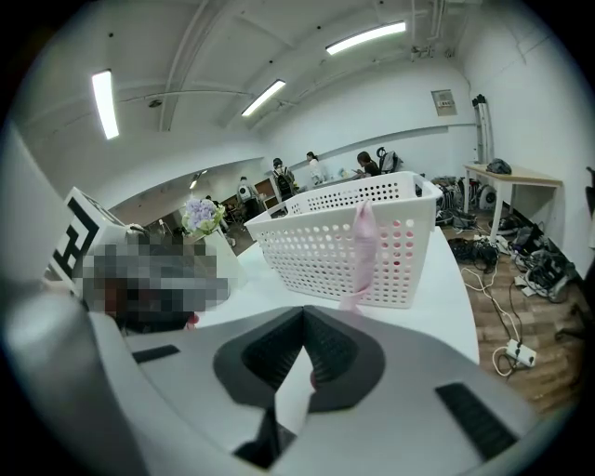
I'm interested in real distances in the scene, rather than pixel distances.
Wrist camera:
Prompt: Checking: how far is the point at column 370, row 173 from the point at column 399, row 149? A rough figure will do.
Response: About 1.5 m.

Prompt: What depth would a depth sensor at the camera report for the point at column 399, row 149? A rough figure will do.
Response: 2.4 m from the camera.

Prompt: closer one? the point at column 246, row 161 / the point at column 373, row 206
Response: The point at column 373, row 206 is the nearer one.

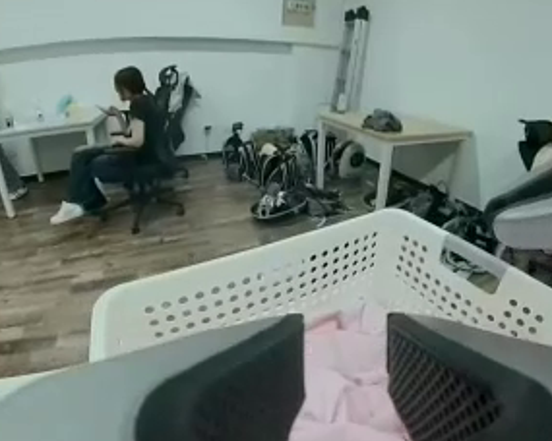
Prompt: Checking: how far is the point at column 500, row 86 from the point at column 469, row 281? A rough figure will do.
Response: About 2.4 m.

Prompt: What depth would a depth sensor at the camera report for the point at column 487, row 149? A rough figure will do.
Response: 2.0 m from the camera.

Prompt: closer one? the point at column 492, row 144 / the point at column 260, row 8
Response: The point at column 492, row 144 is the nearer one.

